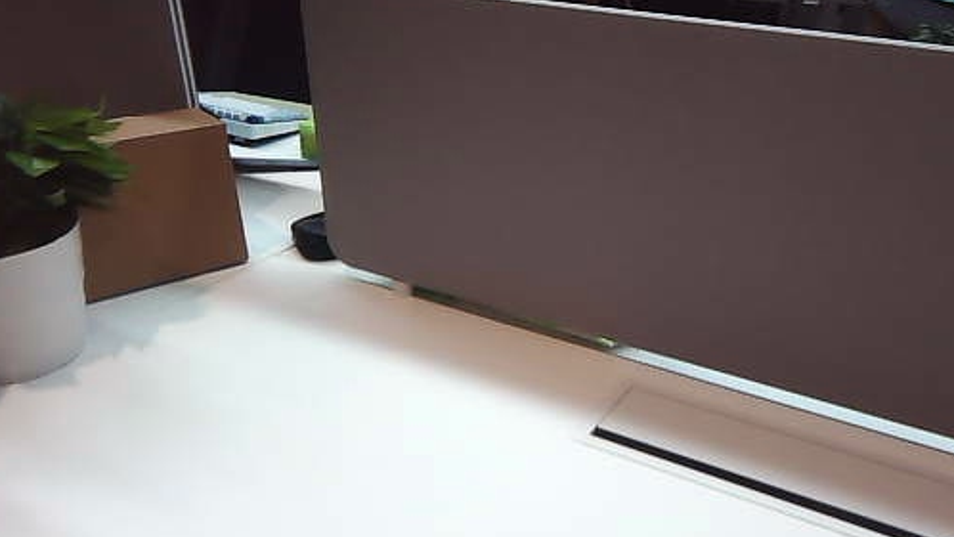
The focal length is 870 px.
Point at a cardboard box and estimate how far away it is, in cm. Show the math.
Position in the image: (165, 205)
Endpoints: (140, 115), (169, 281)
Size in pixels = √((169 − 140)² + (281 − 115)²) = 169 px
True size ≈ 18.9 cm
Distance from the camera = focal length × true size ÷ size in pixels = 870 × 18.9 ÷ 169 = 97.3 cm
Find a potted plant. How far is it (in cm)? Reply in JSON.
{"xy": [10, 241], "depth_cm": 82.7}
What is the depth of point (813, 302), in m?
0.76
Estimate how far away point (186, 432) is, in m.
0.77
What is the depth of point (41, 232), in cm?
82.9
